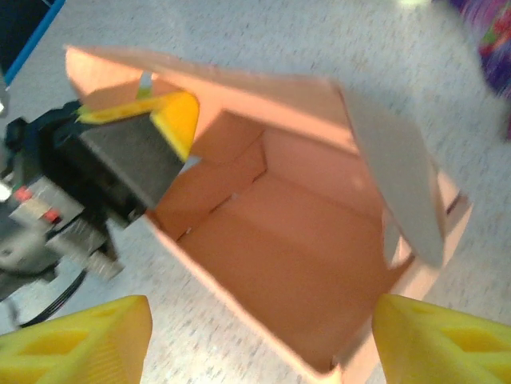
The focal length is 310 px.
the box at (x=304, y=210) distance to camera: 0.23 m
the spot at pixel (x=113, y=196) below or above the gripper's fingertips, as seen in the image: Above
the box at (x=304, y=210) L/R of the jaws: Right
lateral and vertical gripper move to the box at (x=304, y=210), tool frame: Right 0.03 m, down 0.04 m
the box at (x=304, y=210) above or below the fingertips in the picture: Above
